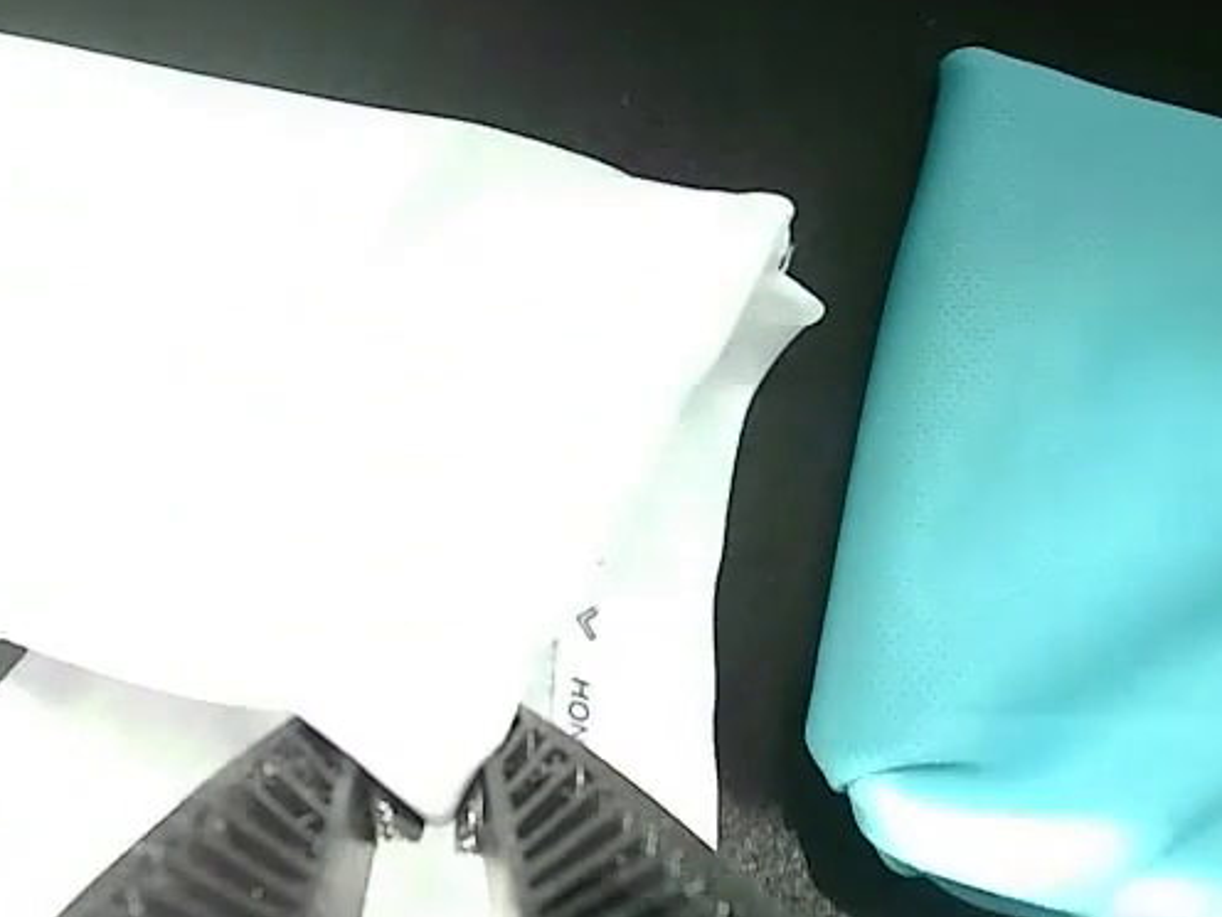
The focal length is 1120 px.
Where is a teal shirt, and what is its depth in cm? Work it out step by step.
Position in the image: (1072, 494)
Endpoints: (1025, 912), (1166, 106)
Apparent span = √((1166 - 1025)² + (912 - 106)²) = 818 px
Real span ≈ 14.0 cm
Distance from the camera = focal length · real span / apparent span = 1120 · 14.0 / 818 = 19.2 cm
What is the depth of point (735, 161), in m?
0.205
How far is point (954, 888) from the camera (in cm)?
18.0
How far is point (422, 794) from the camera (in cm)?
12.0
